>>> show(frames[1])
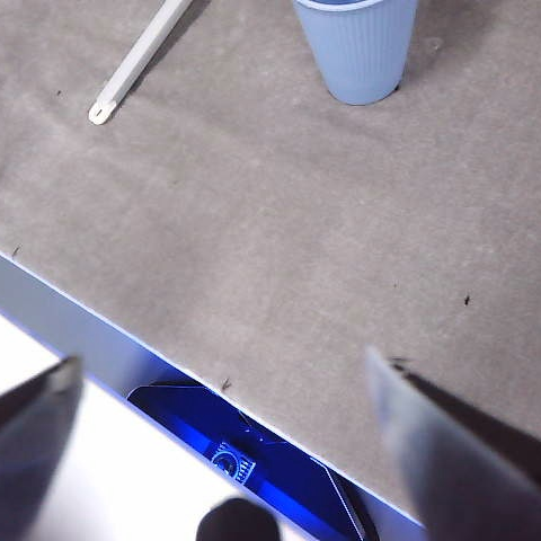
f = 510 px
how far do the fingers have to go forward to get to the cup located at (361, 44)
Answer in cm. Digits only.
21.8
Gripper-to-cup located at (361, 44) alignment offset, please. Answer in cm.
7.9 right, then 8.7 up
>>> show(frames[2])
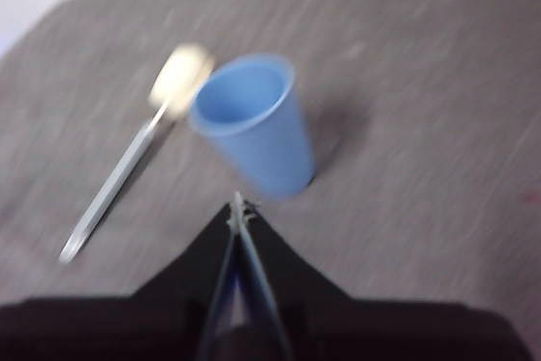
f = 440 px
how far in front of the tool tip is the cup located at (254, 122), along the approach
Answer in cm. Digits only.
16.5
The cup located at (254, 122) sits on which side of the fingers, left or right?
right
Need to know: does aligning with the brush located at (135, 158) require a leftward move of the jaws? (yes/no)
yes
